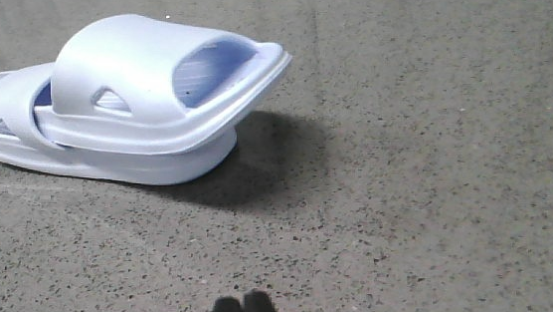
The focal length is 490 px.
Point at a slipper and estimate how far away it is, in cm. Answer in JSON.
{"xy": [141, 100], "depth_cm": 25.0}
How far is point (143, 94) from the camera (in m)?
0.25
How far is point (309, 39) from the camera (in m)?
0.44
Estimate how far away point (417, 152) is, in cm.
30.0
